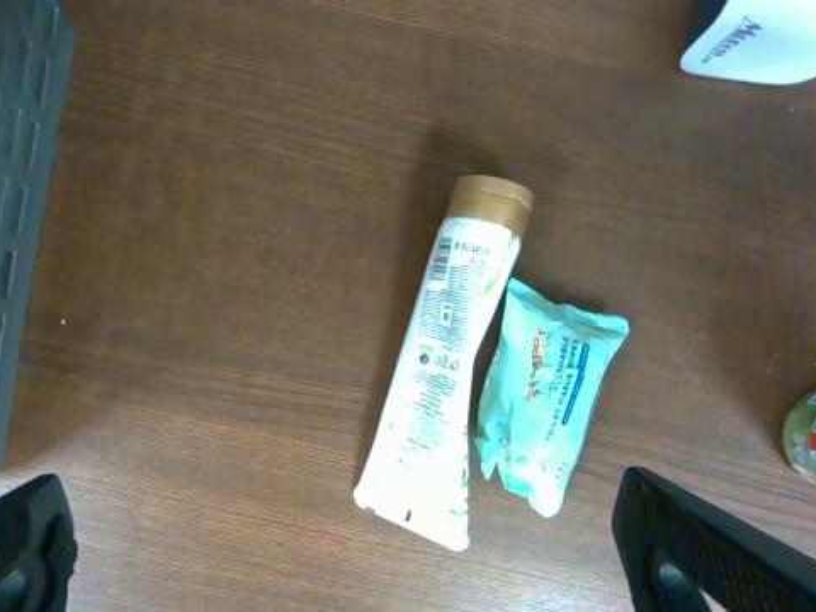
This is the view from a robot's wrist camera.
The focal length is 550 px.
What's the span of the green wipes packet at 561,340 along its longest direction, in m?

Maybe 0.116 meters.

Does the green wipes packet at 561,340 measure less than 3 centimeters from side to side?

No

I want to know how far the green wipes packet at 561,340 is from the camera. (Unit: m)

The green wipes packet at 561,340 sits about 0.320 meters away.

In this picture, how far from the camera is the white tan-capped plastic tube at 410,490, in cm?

Its depth is about 32.6 centimeters.

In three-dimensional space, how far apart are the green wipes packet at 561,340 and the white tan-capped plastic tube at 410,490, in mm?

Straight line: 125 millimeters.

